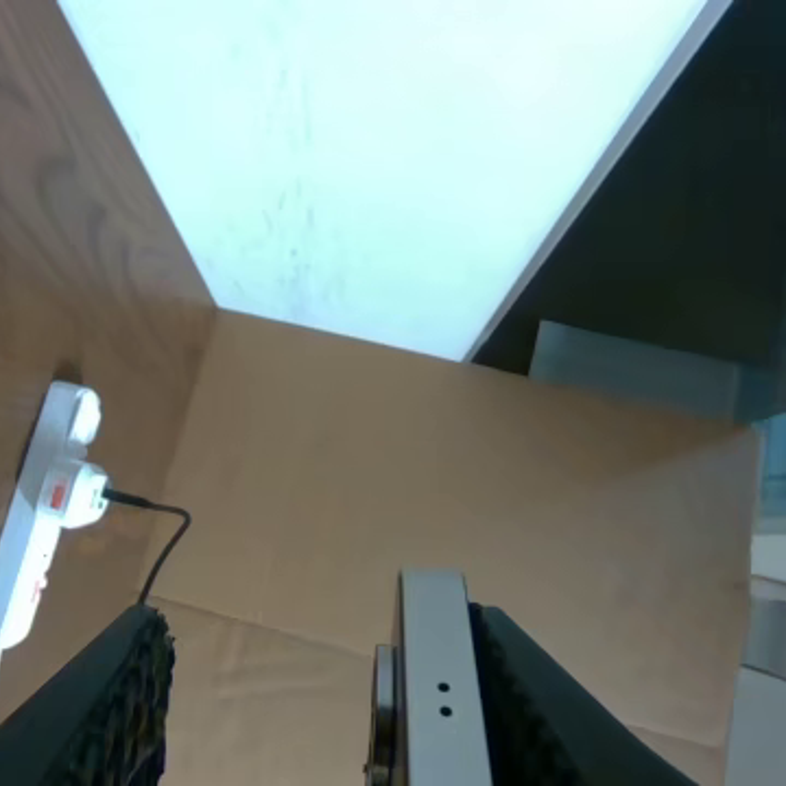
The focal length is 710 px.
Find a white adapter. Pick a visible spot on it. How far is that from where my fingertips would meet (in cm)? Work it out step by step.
Where the fingertips would meet: at (312, 645), depth ≈ 9.5 cm
White adapter: at (60, 501), depth ≈ 52.3 cm
Forward = object depth - fingertip depth = 52.3 - 9.5 = 42.8 cm
Right of the fingertips ≈ -19.1 cm
Down from the fingertips ≈ 4.5 cm
Total distance = sqrt(forward^2 + right^2 + down^2) = sqrt(42.8^2 + (-19.1)^2 + 4.5^2) = 47.1 cm
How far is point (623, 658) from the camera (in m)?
0.878
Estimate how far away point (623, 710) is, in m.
0.864
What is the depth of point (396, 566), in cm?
92.0
